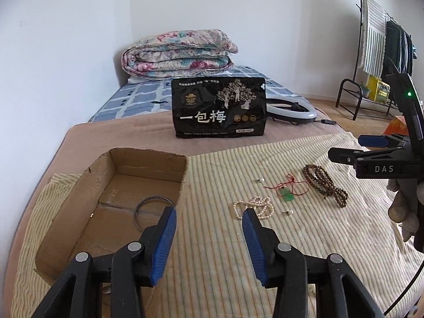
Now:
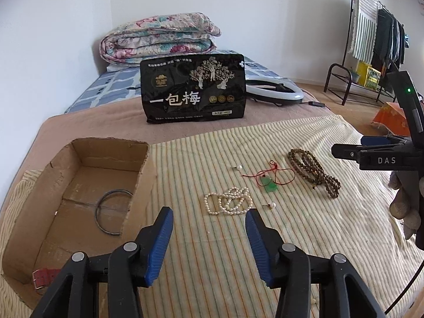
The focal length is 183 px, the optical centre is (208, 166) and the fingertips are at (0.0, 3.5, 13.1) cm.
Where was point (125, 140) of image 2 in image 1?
[164, 153]
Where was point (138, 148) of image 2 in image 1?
[176, 160]
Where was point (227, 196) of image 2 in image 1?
[252, 204]
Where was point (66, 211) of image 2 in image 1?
[102, 213]
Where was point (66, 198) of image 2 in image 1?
[102, 202]
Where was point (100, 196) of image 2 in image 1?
[138, 201]
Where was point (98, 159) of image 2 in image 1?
[134, 168]
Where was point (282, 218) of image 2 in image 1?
[298, 223]
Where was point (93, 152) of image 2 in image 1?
[129, 162]
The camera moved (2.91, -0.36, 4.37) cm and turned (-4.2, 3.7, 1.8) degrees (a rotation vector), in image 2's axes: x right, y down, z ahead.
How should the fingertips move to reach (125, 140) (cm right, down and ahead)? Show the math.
Match in image 1: (164, 153)
Lens distortion: too large to triangulate
Depth ≈ 24.8 cm
Right of the camera ≈ -12.1 cm
Down from the camera ≈ -3.7 cm
From the fingertips = (right, down, depth) − fingertips = (-12.1, -3.7, 24.8) − (0.0, 3.5, 13.1) = (-12.1, -7.2, 11.7) cm
Is that point where the fingertips would close? no
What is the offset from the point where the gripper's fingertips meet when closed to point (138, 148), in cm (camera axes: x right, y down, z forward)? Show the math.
Match in image 1: (176, 160)
Lens distortion: too large to triangulate
Depth ≈ 25.0 cm
Right of the camera ≈ -10.1 cm
Down from the camera ≈ -2.5 cm
From the fingertips = (right, down, depth) − fingertips = (-10.1, -2.5, 25.0) − (0.0, 3.5, 13.1) = (-10.1, -6.0, 11.9) cm
Is that point where the fingertips would close? no
